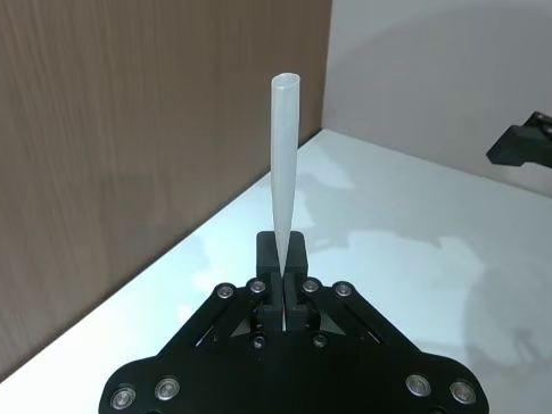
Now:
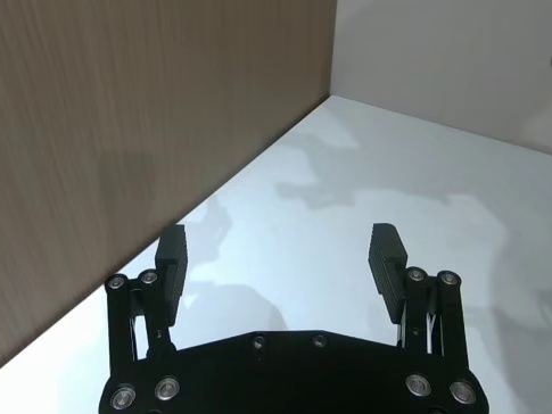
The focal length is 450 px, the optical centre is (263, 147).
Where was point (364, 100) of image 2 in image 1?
[357, 137]
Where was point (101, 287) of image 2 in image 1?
[94, 311]
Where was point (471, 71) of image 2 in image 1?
[458, 113]
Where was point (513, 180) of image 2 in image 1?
[497, 219]
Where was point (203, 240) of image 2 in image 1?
[194, 269]
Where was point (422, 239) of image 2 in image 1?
[405, 275]
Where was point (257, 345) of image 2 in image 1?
on the gripper
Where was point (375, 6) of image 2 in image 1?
[367, 49]
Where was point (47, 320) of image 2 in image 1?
[41, 341]
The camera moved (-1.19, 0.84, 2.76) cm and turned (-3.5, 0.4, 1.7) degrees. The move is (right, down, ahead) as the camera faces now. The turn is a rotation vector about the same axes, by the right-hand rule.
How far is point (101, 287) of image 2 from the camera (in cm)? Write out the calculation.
Match in image 1: (94, 311)
Lens distortion: small
Without the rotation = (94, 311) rotated by (3.5, -0.4, -1.7) degrees = (98, 286)
Disparity in x = 98 - 101 = -3 px, too small to triangulate
Estimated depth ~ 43.5 cm
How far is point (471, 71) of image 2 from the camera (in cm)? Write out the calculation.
Match in image 1: (458, 113)
Lens distortion: small
Without the rotation = (458, 113) rotated by (3.5, -0.4, -1.7) degrees = (454, 80)
Disparity in x = 454 - 471 = -17 px
Pixels from centre = 454 - 263 = 191 px
Depth = (focal length * move right - pixels from centre * move ahead) / disparity = (450 * (-1.19) - 191 * 2.76) / (-17) = (-535.5 - 527.16) / (-17) = -1062.66 / (-17) = 62.5 cm
